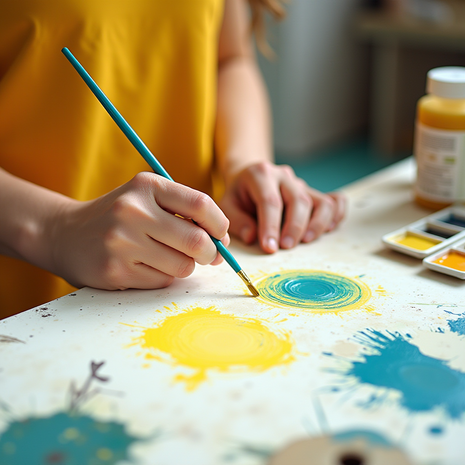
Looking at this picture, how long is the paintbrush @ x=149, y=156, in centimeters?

17.9 cm.

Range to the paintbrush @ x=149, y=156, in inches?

18.4 in.

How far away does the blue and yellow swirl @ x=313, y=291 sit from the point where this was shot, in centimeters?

47.1 cm.

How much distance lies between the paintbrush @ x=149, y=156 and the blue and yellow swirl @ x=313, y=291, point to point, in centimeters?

12.3 cm.

